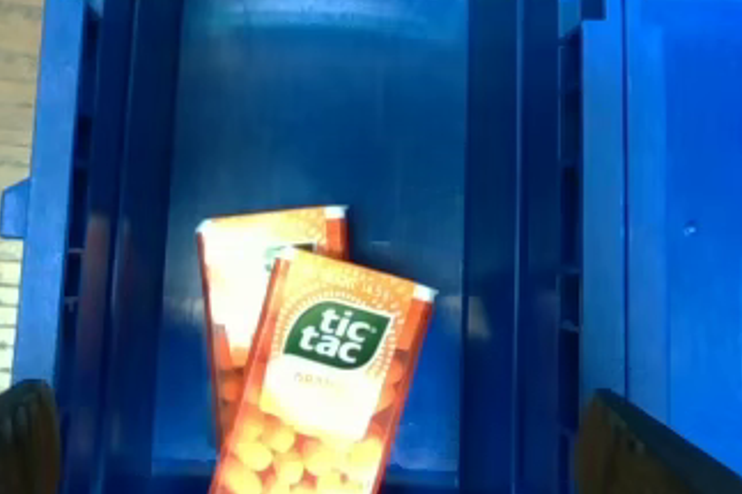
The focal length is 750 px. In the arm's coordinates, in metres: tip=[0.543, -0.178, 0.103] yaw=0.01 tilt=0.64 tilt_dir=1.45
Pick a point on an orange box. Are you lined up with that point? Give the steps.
Orange box: pixel (345, 318)
Going straight down, the gripper lands at: (292, 375)
Offset right in the image: about 0.011 m
Offset up in the image: about 0.013 m
Image right, in the arm's axes = (cos(yaw), sin(yaw)) = (cos(0.01), sin(0.01)) = (1.000, 0.010)
Image up, in the arm's axes = (-sin(yaw), cos(yaw)) = (-0.010, 1.000)
Move = offset right * image right + offset up * image up = 0.011 * (1.000, 0.010) + 0.013 * (-0.010, 1.000) = (0.011, 0.013) m
New position = tip + move = (0.543, -0.178) + (0.011, 0.013) = (0.554, -0.165) m
Length of the move = sqrt(0.011^2 + 0.013^2) = 0.017 m
Lined up (within 0.02 m)? 0.017 < 0.02, so yes
